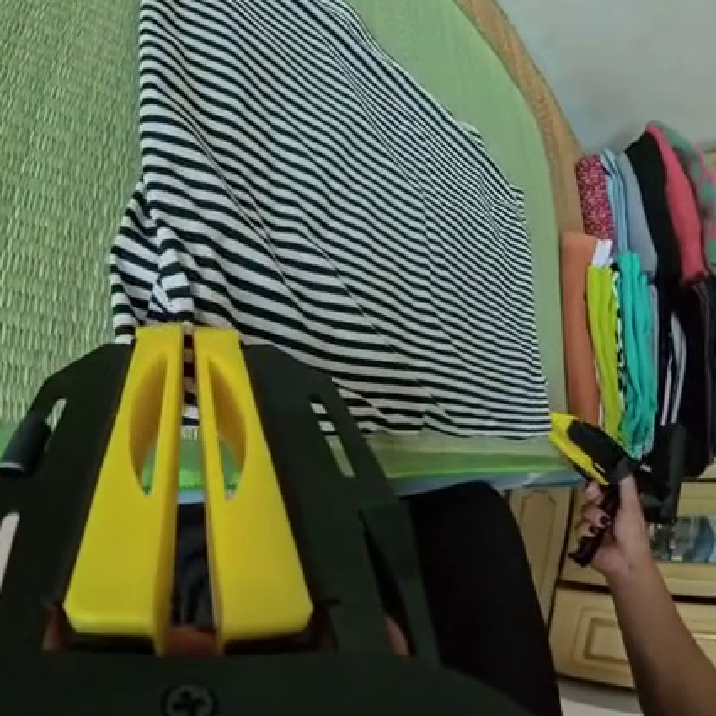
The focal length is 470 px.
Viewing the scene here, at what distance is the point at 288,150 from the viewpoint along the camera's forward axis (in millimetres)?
401

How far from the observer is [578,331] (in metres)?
1.310

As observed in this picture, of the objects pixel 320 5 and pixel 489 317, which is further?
pixel 489 317

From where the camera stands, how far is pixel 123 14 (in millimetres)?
293

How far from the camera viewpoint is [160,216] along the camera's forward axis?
27.7 cm

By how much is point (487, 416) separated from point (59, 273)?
0.595m

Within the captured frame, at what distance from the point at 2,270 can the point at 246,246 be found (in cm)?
17.1

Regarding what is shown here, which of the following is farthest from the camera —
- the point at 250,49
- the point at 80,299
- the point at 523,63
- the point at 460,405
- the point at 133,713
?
the point at 523,63

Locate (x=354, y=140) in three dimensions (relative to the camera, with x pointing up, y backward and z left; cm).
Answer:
(22.9, -48.3, -0.7)

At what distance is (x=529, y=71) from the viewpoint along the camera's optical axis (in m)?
1.480

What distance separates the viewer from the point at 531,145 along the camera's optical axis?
3.942 ft

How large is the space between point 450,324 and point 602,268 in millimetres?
878

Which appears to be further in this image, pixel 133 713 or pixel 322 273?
pixel 322 273

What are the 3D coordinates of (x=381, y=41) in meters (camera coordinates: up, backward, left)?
(0.432, -0.588, -0.063)

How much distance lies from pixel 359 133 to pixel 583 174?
159.6cm

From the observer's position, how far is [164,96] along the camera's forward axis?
292 millimetres

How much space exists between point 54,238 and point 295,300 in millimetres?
191

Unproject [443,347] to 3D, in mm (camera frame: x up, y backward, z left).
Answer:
(12, -599, -107)

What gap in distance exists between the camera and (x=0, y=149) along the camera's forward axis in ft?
0.701

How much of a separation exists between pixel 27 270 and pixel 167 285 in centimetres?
8.7

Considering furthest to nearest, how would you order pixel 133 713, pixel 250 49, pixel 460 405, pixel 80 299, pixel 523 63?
pixel 523 63 → pixel 460 405 → pixel 250 49 → pixel 80 299 → pixel 133 713

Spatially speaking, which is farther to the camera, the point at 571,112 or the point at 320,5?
the point at 571,112

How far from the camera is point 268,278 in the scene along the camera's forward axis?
1.139ft
